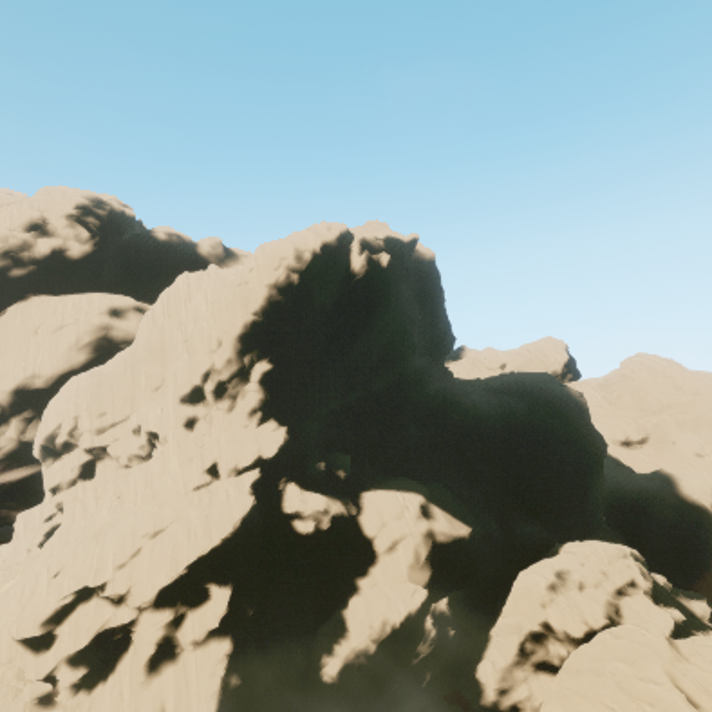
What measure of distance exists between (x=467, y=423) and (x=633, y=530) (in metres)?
25.8

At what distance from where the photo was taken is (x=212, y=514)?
4337 cm

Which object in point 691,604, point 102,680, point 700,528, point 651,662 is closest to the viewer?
point 651,662

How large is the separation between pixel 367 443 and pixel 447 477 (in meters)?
8.49

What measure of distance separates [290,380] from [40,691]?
27834 mm

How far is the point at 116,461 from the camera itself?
59653mm

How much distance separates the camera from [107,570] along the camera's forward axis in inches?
1697

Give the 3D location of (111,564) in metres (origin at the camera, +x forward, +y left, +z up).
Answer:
(43.16, 17.46, -15.24)

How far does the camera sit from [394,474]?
53737mm

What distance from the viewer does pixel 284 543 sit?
44.4m

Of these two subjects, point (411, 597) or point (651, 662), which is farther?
point (411, 597)

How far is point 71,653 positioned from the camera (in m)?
41.1

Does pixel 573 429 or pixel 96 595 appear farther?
pixel 573 429

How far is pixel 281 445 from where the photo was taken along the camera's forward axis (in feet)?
158

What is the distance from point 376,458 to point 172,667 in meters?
24.0

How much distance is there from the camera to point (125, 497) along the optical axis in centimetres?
5506

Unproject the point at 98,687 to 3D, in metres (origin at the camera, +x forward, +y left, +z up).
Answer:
(40.43, 17.36, -22.76)

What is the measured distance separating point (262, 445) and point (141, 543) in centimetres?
1128

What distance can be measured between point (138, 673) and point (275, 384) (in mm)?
23118

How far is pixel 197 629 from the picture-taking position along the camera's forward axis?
129 ft

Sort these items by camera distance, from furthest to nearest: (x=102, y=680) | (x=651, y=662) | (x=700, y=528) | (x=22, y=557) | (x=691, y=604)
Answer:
(x=700, y=528) > (x=22, y=557) > (x=691, y=604) > (x=102, y=680) > (x=651, y=662)

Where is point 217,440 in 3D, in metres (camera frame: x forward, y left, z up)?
(50.84, 11.61, -7.40)

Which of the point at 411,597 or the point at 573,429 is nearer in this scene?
the point at 411,597
